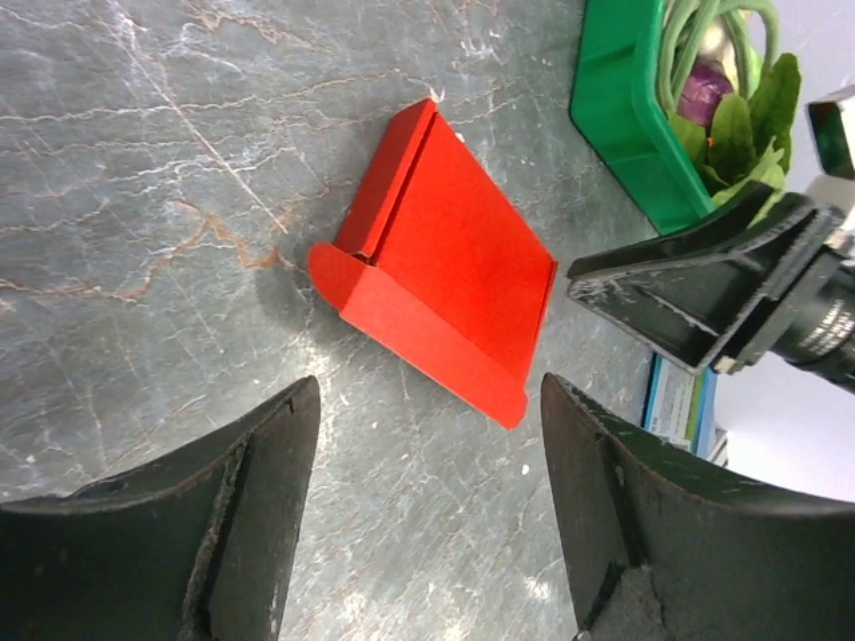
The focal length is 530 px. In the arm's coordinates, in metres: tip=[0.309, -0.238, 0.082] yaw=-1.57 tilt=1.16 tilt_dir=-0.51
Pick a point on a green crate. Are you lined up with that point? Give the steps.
Green crate: at (616, 112)
Spot straight below the gripper: (282, 381)
Error right in the image ≈ 0.224 m
Error up in the image ≈ 0.170 m
Image right, in the arm's axes = (cos(yaw), sin(yaw)) = (cos(-1.57), sin(-1.57)) = (0.001, -1.000)
Image up, in the arm's axes = (-sin(yaw), cos(yaw)) = (1.000, 0.001)
Move = error right * image right + error up * image up = 0.224 * (0.001, -1.000) + 0.170 * (1.000, 0.001) = (0.170, -0.224) m
Target = tip + move = (0.309, -0.238) + (0.170, -0.224) = (0.479, -0.462) m
Length of the move = sqrt(0.170^2 + (-0.224)^2) = 0.281 m
Lined up (within 0.02 m)? 0.281 >= 0.02, so no
